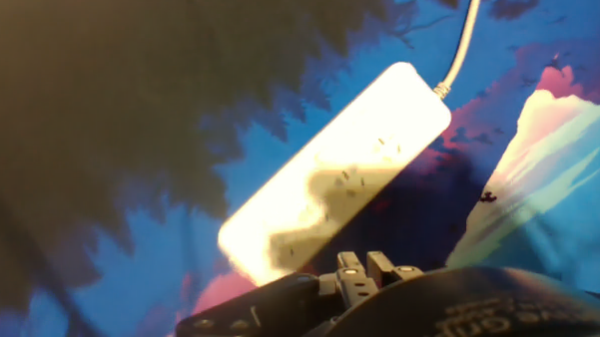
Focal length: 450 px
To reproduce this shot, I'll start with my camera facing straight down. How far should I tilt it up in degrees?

8°

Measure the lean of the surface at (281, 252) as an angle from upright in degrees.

86°

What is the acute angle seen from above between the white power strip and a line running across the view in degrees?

44°

